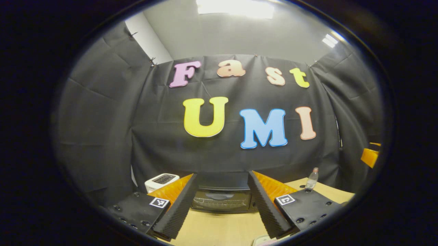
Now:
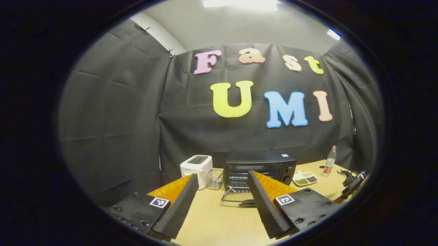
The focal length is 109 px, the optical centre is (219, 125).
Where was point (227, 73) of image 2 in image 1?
[202, 88]
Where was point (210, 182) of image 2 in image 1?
hidden
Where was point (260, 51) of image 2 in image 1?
[241, 63]
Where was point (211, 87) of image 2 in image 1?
[184, 103]
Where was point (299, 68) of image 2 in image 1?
[282, 82]
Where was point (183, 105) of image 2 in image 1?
[155, 120]
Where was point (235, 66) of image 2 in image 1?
[212, 80]
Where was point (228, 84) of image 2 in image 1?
[202, 101]
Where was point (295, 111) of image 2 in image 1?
[273, 130]
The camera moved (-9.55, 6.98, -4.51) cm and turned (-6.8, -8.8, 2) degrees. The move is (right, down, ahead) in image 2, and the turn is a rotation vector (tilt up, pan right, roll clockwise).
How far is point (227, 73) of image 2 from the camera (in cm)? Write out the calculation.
Match in image 1: (202, 88)
Lens distortion: too large to triangulate
Estimated depth ≈ 89.2 cm
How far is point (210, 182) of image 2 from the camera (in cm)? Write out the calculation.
Match in image 1: hidden, so can't triangulate
Estimated depth ≈ 52.7 cm
